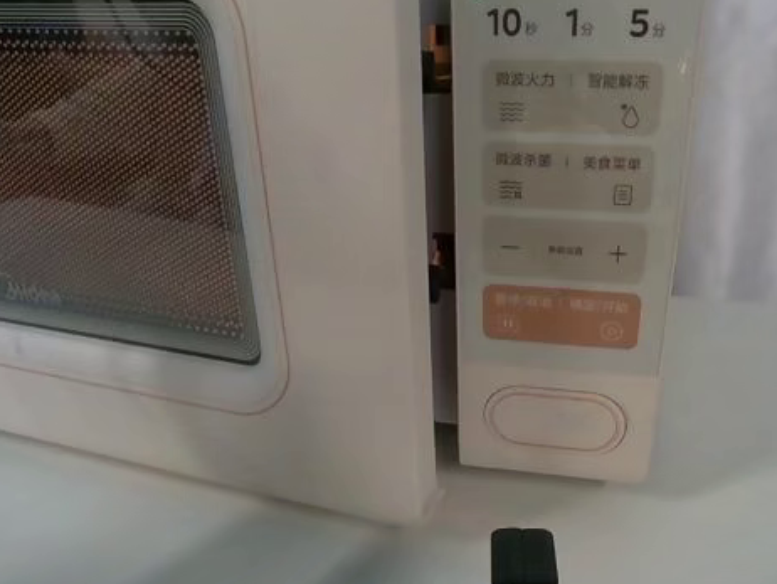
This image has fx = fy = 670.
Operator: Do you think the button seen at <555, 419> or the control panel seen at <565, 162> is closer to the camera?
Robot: the control panel
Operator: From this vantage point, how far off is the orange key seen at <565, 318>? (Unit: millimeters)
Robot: around 248 millimeters
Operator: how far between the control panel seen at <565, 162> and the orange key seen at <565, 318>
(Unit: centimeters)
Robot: around 5.8 centimeters
